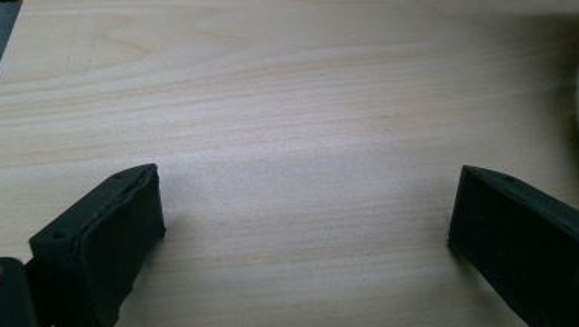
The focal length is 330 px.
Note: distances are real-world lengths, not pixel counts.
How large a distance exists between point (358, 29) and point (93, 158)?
11.7cm

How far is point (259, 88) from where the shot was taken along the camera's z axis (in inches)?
5.02

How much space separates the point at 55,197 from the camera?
0.105 meters

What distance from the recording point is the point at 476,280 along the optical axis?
97mm

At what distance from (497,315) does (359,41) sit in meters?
0.109

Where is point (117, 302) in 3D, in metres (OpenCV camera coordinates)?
(-0.036, 0.029, 0.067)

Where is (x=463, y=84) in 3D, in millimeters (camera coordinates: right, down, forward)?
(68, -31, 131)

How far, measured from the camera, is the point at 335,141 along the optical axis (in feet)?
0.385

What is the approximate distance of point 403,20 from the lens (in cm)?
14.6

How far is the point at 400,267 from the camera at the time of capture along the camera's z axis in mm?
98

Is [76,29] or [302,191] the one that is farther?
[76,29]

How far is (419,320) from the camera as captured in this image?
3.62 inches

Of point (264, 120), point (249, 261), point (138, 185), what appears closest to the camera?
point (138, 185)

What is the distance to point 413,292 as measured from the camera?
0.312 ft

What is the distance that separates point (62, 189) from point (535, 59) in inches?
7.33

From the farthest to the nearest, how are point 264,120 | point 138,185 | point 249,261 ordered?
point 264,120 → point 249,261 → point 138,185

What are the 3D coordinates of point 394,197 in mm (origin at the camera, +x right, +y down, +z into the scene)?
(34, 11, 108)

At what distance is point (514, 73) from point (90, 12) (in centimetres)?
18.4

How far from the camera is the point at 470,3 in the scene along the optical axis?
0.499 feet

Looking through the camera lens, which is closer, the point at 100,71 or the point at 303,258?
the point at 303,258

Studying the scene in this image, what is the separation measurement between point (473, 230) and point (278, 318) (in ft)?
0.184

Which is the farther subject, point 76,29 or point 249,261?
point 76,29

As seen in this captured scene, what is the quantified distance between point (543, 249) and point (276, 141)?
0.258 ft
